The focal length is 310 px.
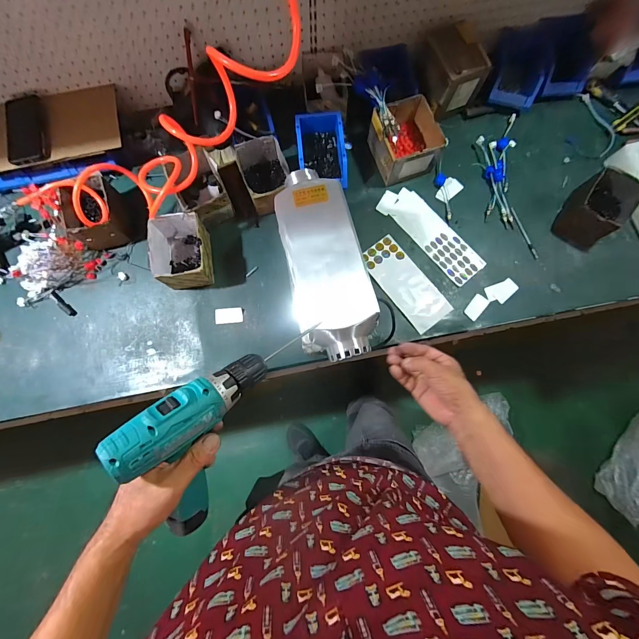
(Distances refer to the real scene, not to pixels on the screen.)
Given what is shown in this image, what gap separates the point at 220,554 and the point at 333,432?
1148 mm

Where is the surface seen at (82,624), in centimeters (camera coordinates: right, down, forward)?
(-21.0, 27.1, 27.8)

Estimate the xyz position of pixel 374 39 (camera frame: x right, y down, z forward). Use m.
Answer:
(0.138, -0.701, 0.785)

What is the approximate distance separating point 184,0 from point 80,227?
51.8 centimetres

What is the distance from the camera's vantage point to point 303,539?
276mm

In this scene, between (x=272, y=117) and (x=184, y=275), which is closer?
(x=184, y=275)

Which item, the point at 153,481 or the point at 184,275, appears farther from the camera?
the point at 184,275

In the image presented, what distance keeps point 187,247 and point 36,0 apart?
513mm

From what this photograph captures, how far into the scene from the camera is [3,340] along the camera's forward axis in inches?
29.60

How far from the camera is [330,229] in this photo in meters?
0.576

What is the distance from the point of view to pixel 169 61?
74.7 centimetres

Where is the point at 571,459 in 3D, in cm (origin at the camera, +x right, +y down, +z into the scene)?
(117.1, 65.1, 145.8)

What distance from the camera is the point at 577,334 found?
1.531 metres

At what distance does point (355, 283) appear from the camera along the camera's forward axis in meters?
0.566

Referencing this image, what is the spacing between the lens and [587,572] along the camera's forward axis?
305mm

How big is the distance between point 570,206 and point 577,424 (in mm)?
1210

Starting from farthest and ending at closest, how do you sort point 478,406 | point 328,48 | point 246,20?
point 328,48 → point 246,20 → point 478,406

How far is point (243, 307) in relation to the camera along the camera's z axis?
764 mm

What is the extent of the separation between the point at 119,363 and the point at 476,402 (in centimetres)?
74.7

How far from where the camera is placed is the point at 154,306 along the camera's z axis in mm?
766

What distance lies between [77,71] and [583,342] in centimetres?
210.9

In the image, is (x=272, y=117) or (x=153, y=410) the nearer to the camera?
(x=153, y=410)

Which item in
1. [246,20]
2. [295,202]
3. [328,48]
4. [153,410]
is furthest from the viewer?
[328,48]
